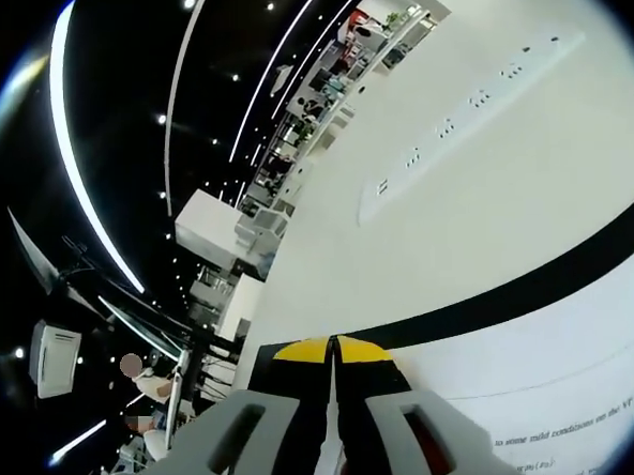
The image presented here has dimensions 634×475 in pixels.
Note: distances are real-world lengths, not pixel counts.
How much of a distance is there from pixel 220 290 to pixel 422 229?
5077 mm

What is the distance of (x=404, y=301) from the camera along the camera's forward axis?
114 mm

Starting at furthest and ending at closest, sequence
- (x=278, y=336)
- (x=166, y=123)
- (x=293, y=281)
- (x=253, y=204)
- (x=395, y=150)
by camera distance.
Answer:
(x=253, y=204)
(x=166, y=123)
(x=293, y=281)
(x=278, y=336)
(x=395, y=150)

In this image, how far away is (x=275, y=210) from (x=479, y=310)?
3.291 metres

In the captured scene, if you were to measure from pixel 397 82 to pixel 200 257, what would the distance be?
5050 mm

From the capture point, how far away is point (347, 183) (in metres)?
0.336

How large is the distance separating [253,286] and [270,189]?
3.488 metres

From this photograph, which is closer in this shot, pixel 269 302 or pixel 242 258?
pixel 269 302

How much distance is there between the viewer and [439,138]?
0.153 metres

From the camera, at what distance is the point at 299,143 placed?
4.911 m

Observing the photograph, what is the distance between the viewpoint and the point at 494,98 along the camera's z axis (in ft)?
0.331

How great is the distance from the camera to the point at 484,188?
93mm

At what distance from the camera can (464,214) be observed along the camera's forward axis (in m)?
0.100

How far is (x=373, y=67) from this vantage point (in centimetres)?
154.8

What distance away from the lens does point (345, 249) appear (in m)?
0.224

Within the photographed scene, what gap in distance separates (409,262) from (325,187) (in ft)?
1.236

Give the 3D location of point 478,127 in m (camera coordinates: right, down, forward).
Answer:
(0.108, -0.076, 0.112)

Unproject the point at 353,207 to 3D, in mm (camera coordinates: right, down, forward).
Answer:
(43, -35, 258)

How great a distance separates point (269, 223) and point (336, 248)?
3148 mm

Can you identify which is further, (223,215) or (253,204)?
(253,204)

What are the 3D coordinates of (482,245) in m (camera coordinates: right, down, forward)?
(0.074, 0.003, 0.082)

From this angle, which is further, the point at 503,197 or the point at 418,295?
the point at 418,295

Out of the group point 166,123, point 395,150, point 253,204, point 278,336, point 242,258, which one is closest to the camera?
point 395,150
